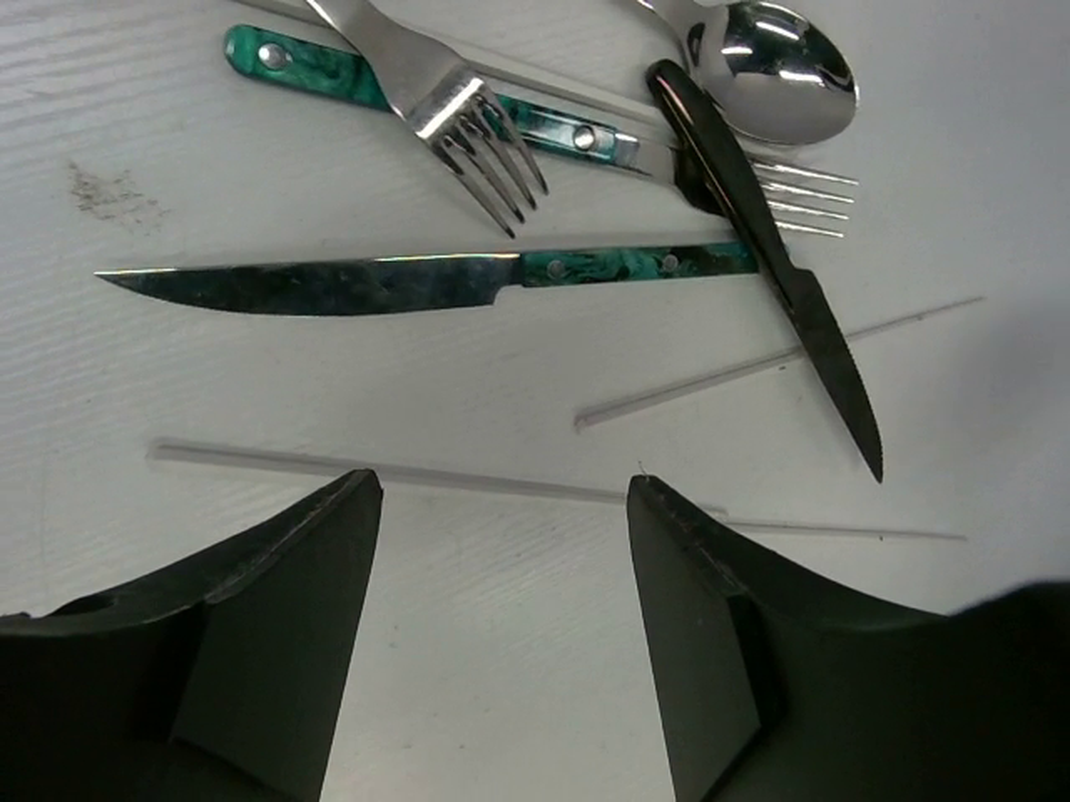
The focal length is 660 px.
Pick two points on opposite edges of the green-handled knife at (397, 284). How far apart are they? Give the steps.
Actual span ≈ 20.8 cm
Edge pixels: (149, 296), (756, 269)
Apparent span = √((756 − 149)² + (296 − 269)²) = 608 px
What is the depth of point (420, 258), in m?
0.203
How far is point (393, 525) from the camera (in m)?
0.233
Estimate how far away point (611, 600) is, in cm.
28.9
